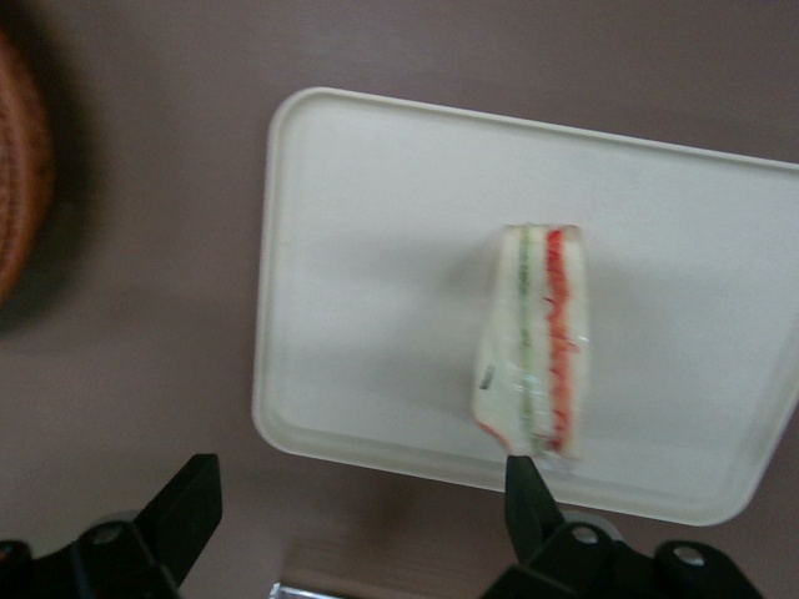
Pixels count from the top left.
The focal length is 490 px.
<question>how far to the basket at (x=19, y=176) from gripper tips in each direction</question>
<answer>To get to the basket at (x=19, y=176): 20.8 centimeters to the left, 10.6 centimeters up and 13.5 centimeters forward.</answer>
